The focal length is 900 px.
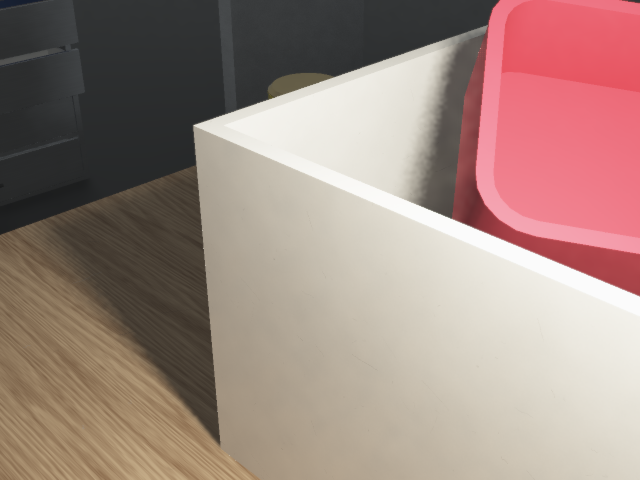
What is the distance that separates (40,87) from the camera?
8.413 ft

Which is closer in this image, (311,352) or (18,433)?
(311,352)

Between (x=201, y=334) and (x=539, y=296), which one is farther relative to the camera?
(x=201, y=334)

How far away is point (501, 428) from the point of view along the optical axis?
376 mm

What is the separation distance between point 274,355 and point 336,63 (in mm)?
2180

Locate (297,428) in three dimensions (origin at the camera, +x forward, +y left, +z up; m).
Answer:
(0.494, 0.012, -0.104)

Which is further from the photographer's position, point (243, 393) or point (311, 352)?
point (243, 393)

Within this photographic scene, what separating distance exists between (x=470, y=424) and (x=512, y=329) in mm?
60

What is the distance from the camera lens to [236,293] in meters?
0.49

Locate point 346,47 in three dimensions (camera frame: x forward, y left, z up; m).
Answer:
(2.592, -0.077, 0.557)

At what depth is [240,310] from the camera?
494mm

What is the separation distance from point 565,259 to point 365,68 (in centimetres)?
19.7

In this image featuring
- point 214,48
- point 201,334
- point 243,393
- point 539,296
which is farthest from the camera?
point 214,48

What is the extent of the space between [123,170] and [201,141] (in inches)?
101.04

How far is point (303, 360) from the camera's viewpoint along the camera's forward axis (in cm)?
46.6

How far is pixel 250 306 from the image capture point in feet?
1.59

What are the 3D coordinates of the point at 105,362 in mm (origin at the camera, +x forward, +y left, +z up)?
(651, 156, -89)

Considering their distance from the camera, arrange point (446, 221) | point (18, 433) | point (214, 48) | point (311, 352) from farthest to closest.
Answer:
point (214, 48) > point (18, 433) > point (311, 352) > point (446, 221)

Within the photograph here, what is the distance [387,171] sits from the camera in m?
0.57

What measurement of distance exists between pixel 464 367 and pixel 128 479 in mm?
262

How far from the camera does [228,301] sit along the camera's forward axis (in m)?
0.50

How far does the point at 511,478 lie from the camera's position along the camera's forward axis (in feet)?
1.26

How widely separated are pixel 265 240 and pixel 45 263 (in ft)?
1.26
